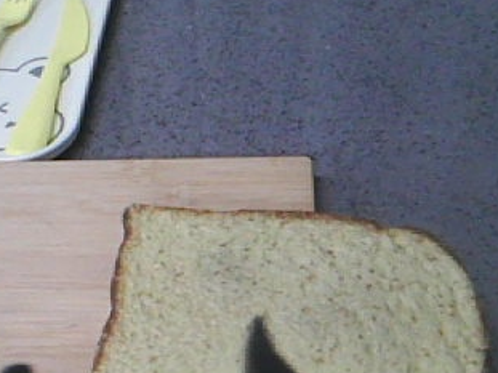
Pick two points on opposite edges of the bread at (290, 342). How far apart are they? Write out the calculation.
Physical size ≈ 13.9 cm
Opposite edges: (103, 334), (485, 352)
Size in the image = √((485 - 103)² + (352 - 334)²) = 382 px
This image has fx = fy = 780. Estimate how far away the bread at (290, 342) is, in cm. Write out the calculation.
Distance from the camera = focal length × physical size / size in the image = 780 × 13.9 / 382 = 28.4 cm
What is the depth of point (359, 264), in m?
0.312
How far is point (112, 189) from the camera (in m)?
0.381
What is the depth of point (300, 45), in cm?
47.0
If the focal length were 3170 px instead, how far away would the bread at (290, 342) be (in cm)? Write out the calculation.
Distance from the camera = focal length × physical size / size in the image = 3170 × 13.9 / 382 = 115.3 cm
